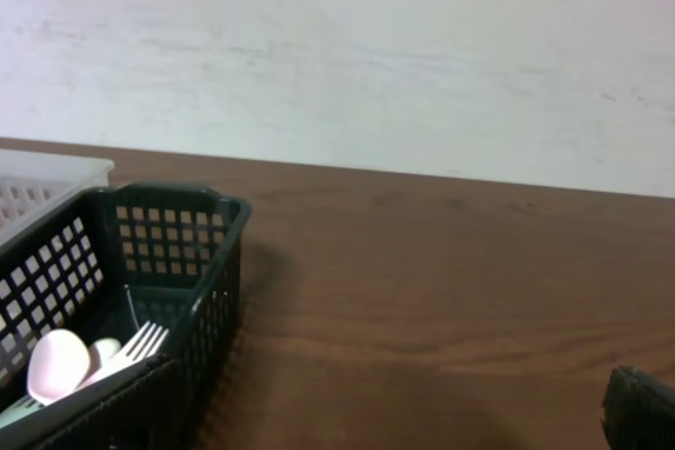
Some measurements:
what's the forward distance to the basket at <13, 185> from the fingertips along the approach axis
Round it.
Approx. 27 cm.

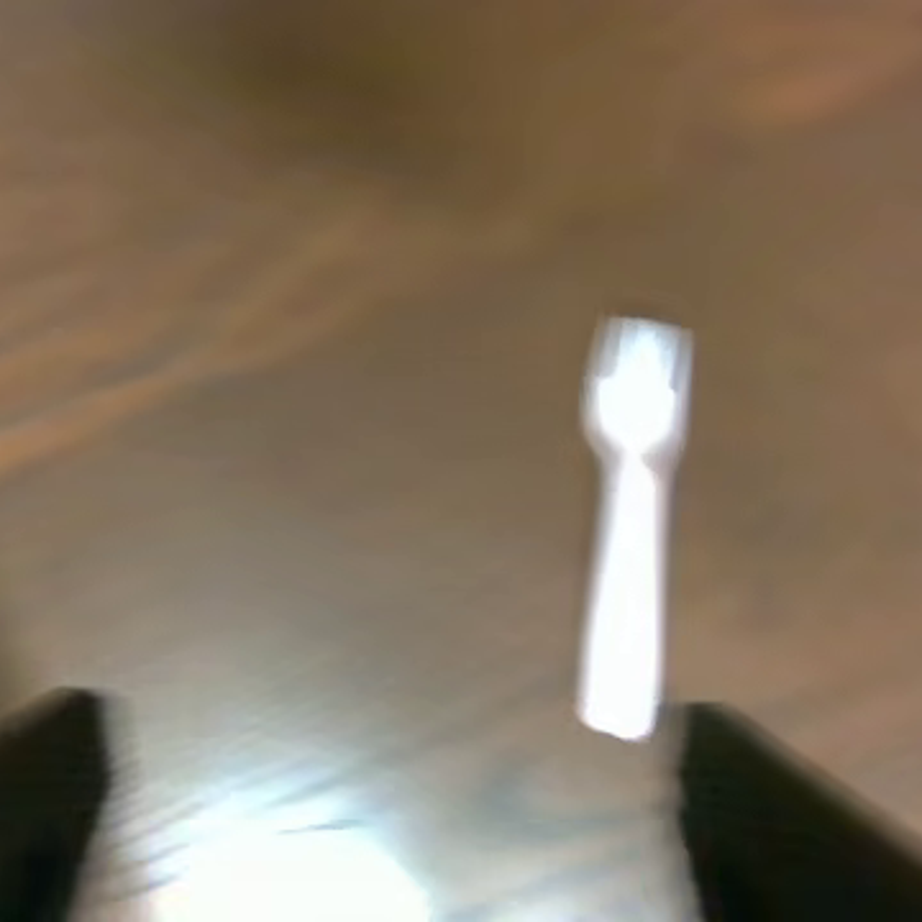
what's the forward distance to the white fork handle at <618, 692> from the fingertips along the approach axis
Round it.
Approx. 19 cm.

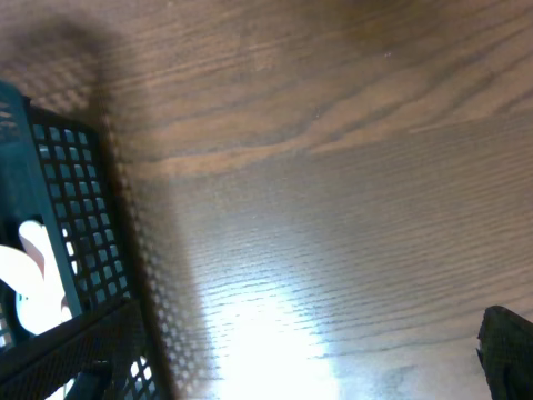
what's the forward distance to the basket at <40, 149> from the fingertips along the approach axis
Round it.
Approx. 13 cm.

